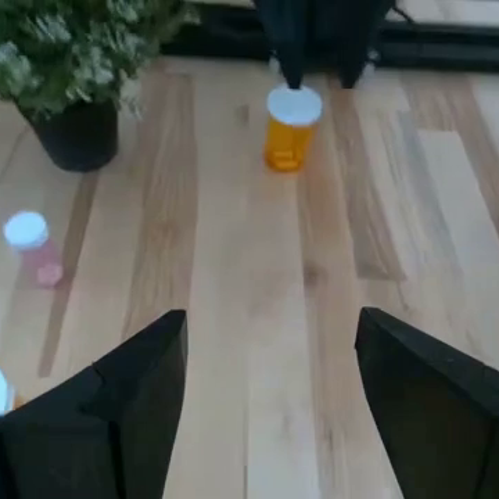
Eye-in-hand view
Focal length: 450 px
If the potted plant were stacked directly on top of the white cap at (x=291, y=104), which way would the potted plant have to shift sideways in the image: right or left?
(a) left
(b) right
b

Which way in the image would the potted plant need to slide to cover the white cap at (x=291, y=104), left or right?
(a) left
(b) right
b

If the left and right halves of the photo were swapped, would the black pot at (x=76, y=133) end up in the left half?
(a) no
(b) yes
a

